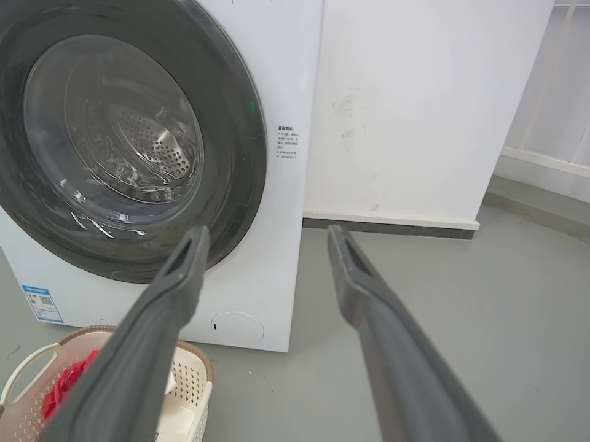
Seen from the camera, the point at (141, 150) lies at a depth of 50.8 cm.
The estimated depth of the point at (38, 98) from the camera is 43.6 cm.
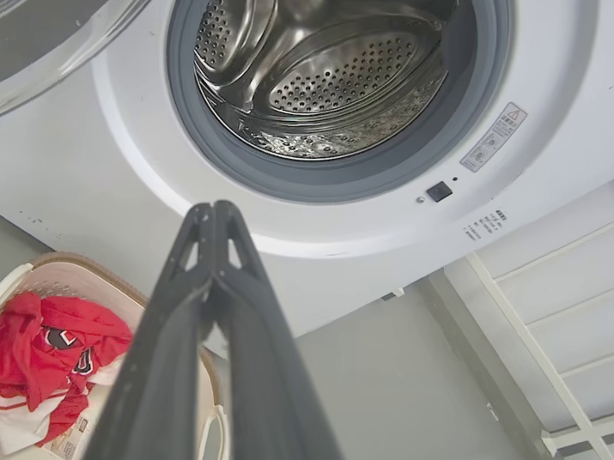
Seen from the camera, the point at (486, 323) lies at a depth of 183.2 cm.
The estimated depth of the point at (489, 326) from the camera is 182.6 cm.
